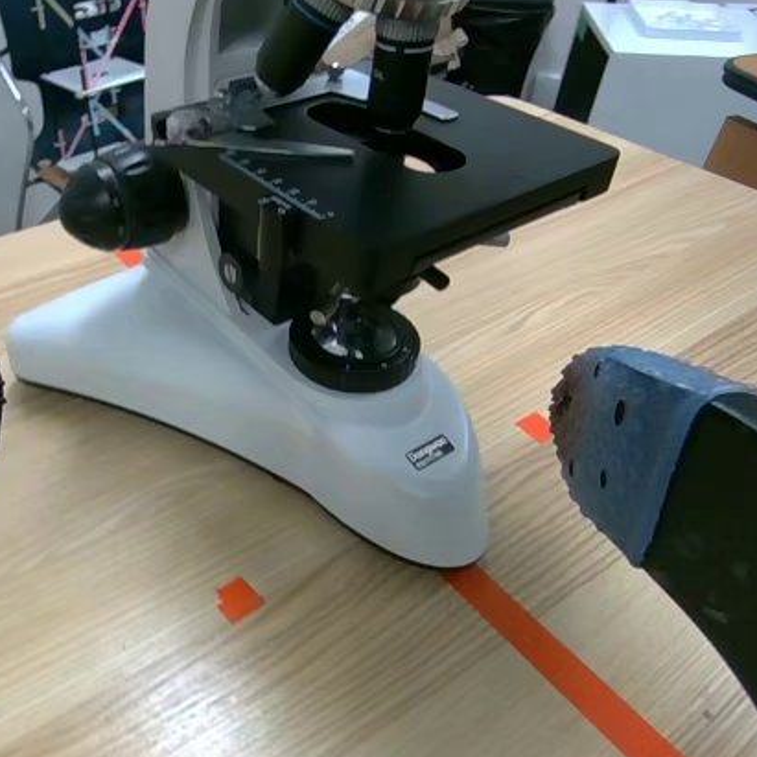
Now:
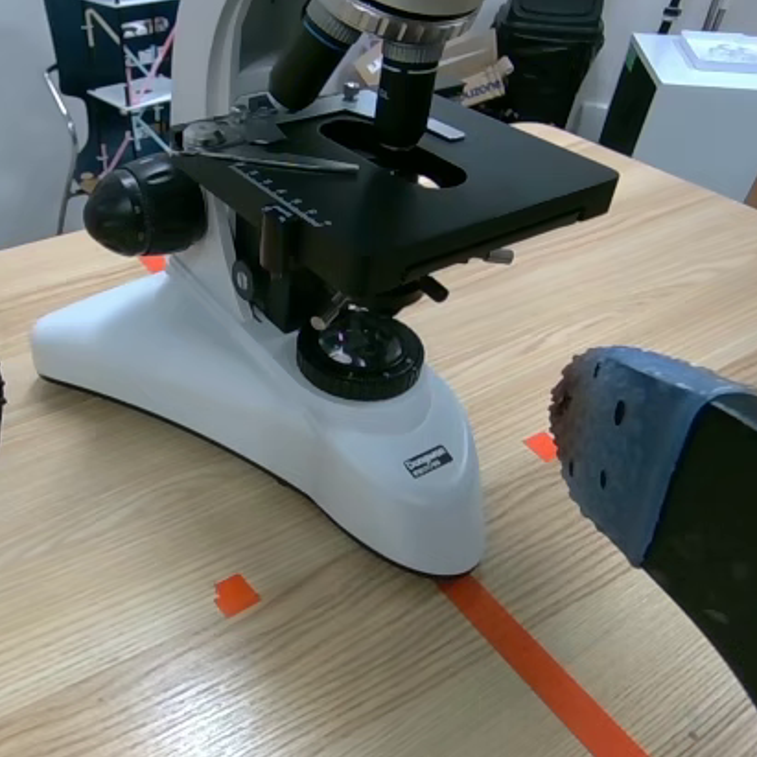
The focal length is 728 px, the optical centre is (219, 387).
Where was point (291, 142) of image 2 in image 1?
[279, 128]
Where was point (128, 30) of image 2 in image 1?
[78, 10]
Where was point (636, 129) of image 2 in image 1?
[589, 98]
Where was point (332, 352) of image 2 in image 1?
[326, 344]
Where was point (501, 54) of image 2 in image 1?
[456, 26]
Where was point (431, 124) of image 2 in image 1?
[426, 105]
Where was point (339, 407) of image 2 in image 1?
[337, 401]
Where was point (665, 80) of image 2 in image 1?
[617, 49]
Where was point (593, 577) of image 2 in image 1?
[596, 559]
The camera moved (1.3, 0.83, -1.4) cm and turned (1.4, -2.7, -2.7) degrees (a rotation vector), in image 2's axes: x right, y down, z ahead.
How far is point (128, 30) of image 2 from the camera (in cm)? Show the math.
In image 1: (78, 10)
Lens distortion: small
Corrected for the turn = (78, 10) rotated by (-1.4, 2.7, 2.7) degrees = (132, 30)
Shift in x = 132 - 128 = 4 px, too small to triangulate
Depth ≈ 133.6 cm
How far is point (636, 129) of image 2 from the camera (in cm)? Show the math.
In image 1: (589, 98)
Lens distortion: small
Corrected for the turn = (589, 98) rotated by (-1.4, 2.7, 2.7) degrees = (643, 130)
Shift in x = 643 - 636 = 7 px, too small to triangulate
Depth ≈ 202.7 cm
